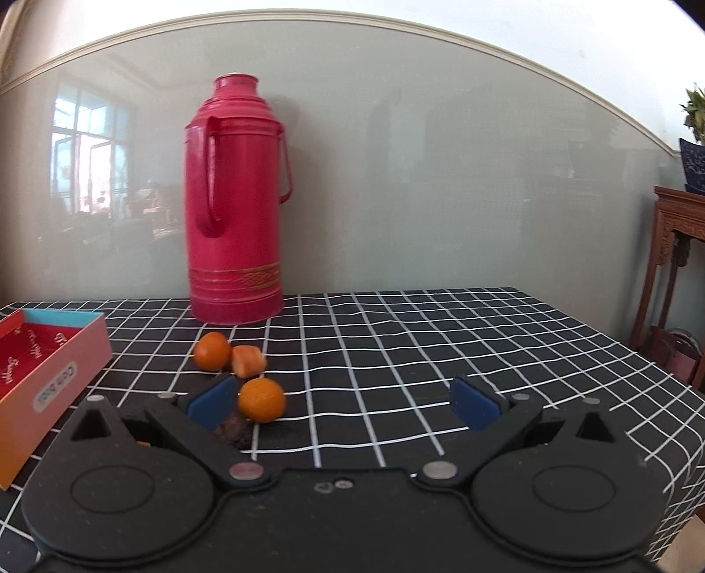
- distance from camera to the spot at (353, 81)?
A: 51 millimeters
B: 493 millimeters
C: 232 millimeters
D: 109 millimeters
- B: 493 millimeters
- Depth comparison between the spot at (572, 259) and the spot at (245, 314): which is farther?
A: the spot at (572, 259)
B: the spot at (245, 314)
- A: the spot at (572, 259)
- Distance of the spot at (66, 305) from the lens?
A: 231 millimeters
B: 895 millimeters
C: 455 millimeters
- C: 455 millimeters
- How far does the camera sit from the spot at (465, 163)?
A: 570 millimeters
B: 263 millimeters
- A: 570 millimeters
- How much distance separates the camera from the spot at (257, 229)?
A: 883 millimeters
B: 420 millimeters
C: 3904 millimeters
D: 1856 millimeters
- B: 420 millimeters
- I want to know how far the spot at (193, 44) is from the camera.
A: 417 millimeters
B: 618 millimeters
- A: 417 millimeters
